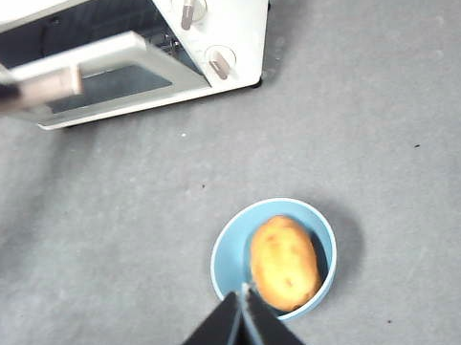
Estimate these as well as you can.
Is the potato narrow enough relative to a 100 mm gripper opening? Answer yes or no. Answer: yes
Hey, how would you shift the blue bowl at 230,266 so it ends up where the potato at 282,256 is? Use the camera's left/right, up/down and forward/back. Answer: 48 mm right / 13 mm up / 43 mm back
